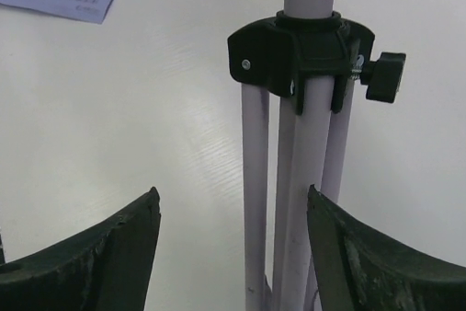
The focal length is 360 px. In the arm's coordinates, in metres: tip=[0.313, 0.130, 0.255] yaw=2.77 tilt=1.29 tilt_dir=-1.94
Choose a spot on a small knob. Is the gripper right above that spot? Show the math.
Small knob: pixel (384, 77)
Where the gripper would land: (243, 269)
Offset right in the image ~ 0.060 m
Offset up in the image ~ 0.042 m
Image right, in the arm's axes = (cos(yaw), sin(yaw)) = (cos(2.77), sin(2.77)) = (-0.932, 0.363)
Image up, in the arm's axes = (-sin(yaw), cos(yaw)) = (-0.363, -0.932)
Move = offset right * image right + offset up * image up = 0.060 * (-0.932, 0.363) + 0.042 * (-0.363, -0.932) = (-0.071, -0.017) m
Target = tip + move = (0.313, 0.130) + (-0.071, -0.017) = (0.242, 0.113) m
Distance to move = sqrt((-0.071)**2 + (-0.017)**2) = 0.073 m
Lined up (within 0.02 m)? 0.073 >= 0.02, so no
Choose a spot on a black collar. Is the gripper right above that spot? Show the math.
Black collar: pixel (304, 51)
Where the gripper would land: (243, 269)
Offset right in the image ~ 0.028 m
Offset up in the image ~ 0.045 m
Image right, in the arm's axes = (cos(yaw), sin(yaw)) = (cos(2.77), sin(2.77)) = (-0.932, 0.363)
Image up, in the arm's axes = (-sin(yaw), cos(yaw)) = (-0.363, -0.932)
Move = offset right * image right + offset up * image up = 0.028 * (-0.932, 0.363) + 0.045 * (-0.363, -0.932) = (-0.042, -0.032) m
Target = tip + move = (0.313, 0.130) + (-0.042, -0.032) = (0.271, 0.098) m
Distance to move = sqrt((-0.042)**2 + (-0.032)**2) = 0.053 m
Lined up (within 0.02 m)? 0.053 >= 0.02, so no
